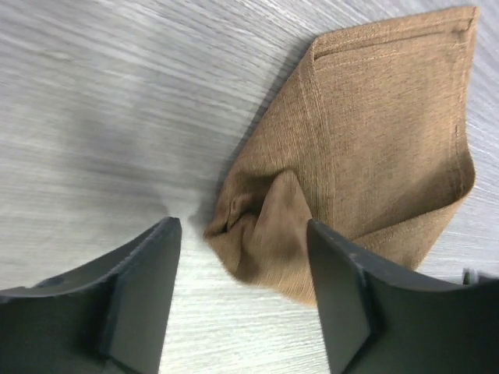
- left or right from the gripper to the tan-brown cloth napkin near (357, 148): right
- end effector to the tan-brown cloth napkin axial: 7 cm
